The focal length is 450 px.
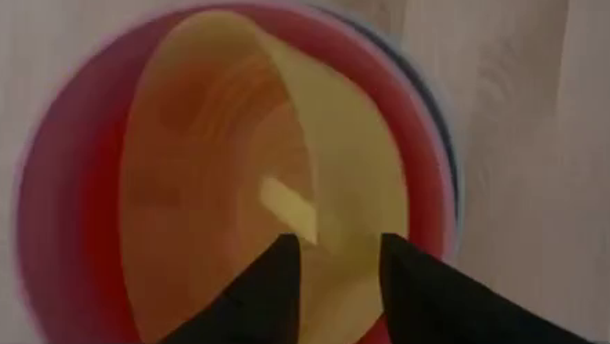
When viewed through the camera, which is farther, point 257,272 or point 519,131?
point 519,131

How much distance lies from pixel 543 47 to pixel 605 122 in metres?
0.053

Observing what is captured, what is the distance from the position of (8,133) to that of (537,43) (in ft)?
1.032

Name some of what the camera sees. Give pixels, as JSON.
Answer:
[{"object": "yellow bowl", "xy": [271, 142]}, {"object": "red bowl", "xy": [65, 212]}]

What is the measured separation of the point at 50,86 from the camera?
0.882 feet

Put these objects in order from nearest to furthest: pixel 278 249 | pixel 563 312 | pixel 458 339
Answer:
pixel 458 339 → pixel 278 249 → pixel 563 312

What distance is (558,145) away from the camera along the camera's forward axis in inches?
9.65

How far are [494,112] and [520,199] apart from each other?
0.165ft

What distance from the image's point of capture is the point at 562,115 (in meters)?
0.245

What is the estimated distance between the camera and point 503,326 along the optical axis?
0.062 meters

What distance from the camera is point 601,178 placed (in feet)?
0.798

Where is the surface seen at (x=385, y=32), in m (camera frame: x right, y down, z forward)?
(0.046, -0.079, 0.253)

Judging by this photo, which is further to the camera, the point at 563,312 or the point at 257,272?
the point at 563,312

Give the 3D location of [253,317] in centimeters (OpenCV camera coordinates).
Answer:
(-0.7, 2.1, 6.4)

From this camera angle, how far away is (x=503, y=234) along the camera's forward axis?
247 mm

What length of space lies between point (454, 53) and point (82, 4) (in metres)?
0.222

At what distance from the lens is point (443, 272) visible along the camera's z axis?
82 mm

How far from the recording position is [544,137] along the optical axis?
24.6 cm
